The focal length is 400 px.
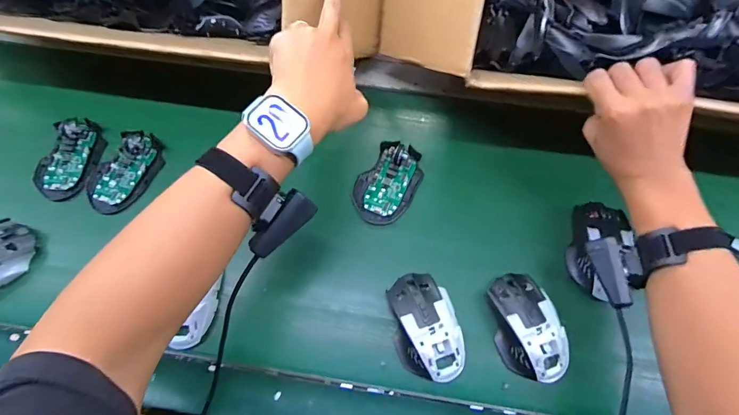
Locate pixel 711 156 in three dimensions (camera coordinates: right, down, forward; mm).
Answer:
(587, -87, 682)

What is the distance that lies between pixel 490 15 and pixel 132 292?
503 millimetres

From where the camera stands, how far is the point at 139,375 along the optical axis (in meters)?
0.29

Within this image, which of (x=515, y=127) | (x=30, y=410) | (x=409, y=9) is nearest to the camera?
(x=30, y=410)

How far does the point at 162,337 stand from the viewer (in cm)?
29.8

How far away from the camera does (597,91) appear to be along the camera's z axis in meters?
0.40

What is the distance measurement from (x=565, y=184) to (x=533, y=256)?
11.0 cm

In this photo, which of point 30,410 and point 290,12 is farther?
point 290,12

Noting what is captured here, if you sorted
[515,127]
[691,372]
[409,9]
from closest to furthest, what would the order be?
[691,372] < [409,9] < [515,127]

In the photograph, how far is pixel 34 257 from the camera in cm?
47.4

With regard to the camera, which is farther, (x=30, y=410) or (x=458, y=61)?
(x=458, y=61)

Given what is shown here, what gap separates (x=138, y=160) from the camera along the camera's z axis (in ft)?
1.70

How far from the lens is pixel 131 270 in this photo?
10.96 inches

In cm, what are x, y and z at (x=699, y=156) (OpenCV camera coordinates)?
(57.7, -8.9, 69.4)

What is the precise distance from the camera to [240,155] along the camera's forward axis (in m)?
0.33

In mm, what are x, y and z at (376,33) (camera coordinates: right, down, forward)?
(10, -234, 534)

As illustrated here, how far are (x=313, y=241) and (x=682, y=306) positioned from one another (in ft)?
1.44

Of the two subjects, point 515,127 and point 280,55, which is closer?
point 280,55

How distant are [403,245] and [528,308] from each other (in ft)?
0.72

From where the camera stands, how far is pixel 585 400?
1.633 feet

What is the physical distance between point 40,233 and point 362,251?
1.339ft

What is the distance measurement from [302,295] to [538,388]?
345mm

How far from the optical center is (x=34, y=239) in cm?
47.2
